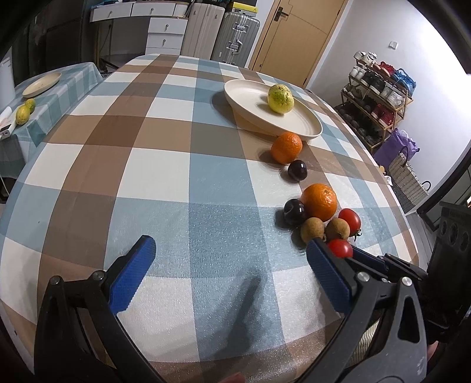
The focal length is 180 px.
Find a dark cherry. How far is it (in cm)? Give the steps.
Location: (296, 169)
Edge pixels: (292, 178), (304, 162)
Apparent size = √((304 - 292)² + (178 - 162)²) = 20 px
Physical size ≈ 2.4 cm
Depth = focal length · physical size / apparent size = 180 · 2.4 / 20 = 21.6 cm
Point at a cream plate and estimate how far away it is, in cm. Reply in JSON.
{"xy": [246, 96], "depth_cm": 33.4}
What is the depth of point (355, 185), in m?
0.27
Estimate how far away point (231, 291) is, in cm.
11.8
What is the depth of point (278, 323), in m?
0.11
